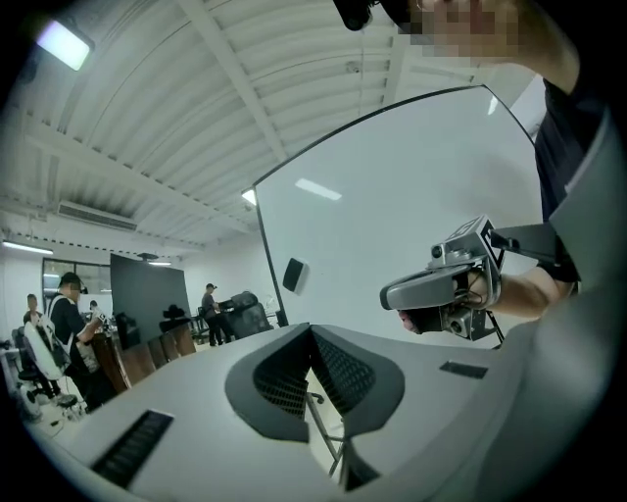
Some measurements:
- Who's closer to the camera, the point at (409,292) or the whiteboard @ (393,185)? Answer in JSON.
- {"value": "point at (409,292)"}
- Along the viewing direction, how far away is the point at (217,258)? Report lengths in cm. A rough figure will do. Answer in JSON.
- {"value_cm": 394}
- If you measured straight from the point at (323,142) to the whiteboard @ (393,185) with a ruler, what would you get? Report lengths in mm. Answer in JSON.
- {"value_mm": 309}
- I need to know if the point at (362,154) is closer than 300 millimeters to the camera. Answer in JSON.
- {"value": false}
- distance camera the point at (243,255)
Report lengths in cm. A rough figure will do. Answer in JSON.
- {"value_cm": 383}
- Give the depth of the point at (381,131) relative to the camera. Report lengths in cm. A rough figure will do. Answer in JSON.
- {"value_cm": 40}
